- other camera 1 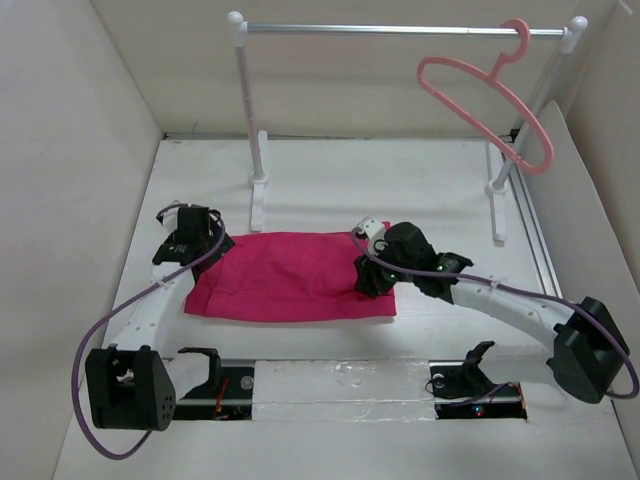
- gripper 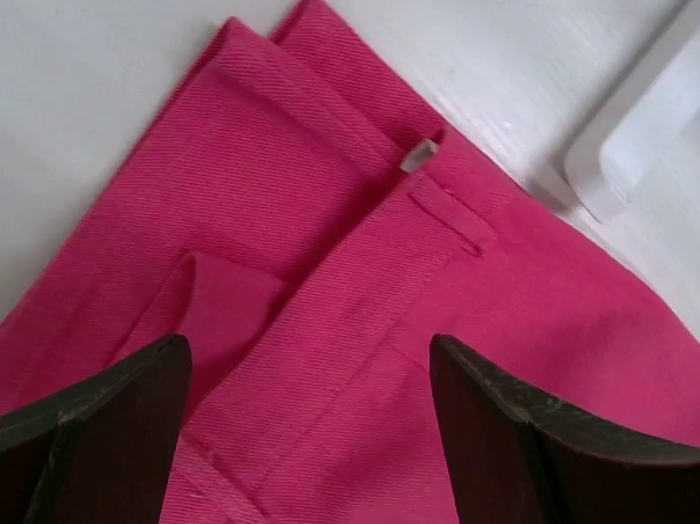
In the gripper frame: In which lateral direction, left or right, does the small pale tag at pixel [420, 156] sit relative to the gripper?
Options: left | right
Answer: right
